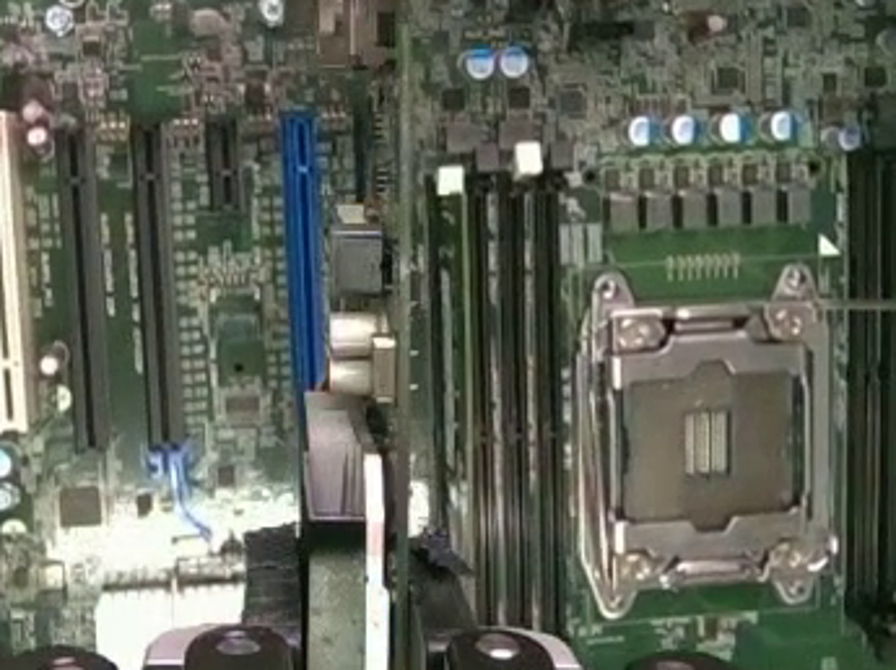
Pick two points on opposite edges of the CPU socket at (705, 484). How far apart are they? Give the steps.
Real size ≈ 8.3 cm
Edge pixels: (700, 305), (708, 582)
Size in pixels = sqrt((708 - 700)^2 + (582 - 305)^2) = 277 px
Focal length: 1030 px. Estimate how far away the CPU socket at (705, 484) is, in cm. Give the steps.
Depth = focal length * real size / size in pixels = 1030 * 8.3 / 277 = 30.9 cm
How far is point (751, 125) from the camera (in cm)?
29.2
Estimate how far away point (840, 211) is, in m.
0.296
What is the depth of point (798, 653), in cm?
30.7
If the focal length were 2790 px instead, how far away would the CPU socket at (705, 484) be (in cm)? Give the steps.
Depth = focal length * real size / size in pixels = 2790 * 8.3 / 277 = 83.6 cm
